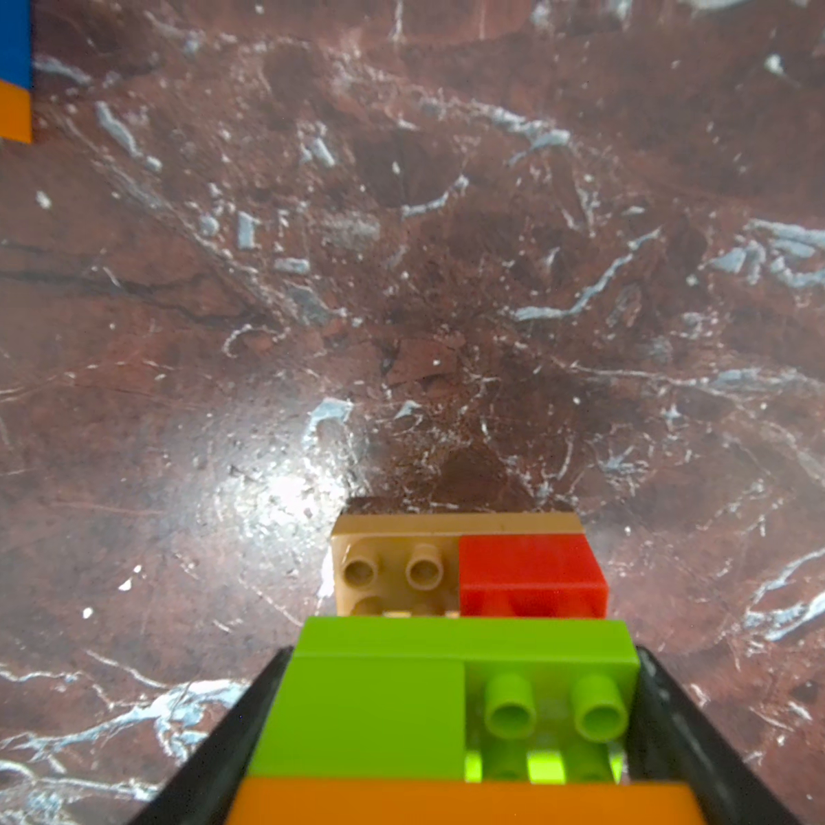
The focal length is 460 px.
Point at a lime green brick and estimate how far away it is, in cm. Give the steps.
Pixel: (362, 717)
Edges: (268, 715), (464, 719)
Size in pixels = √((464 − 268)² + (719 − 715)²) = 196 px
Real size ≈ 3.1 cm
Distance = focal length × real size ÷ size in pixels = 460 × 3.1 ÷ 196 = 7.3 cm
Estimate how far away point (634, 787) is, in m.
0.065
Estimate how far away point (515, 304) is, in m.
0.110
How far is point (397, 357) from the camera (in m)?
0.113
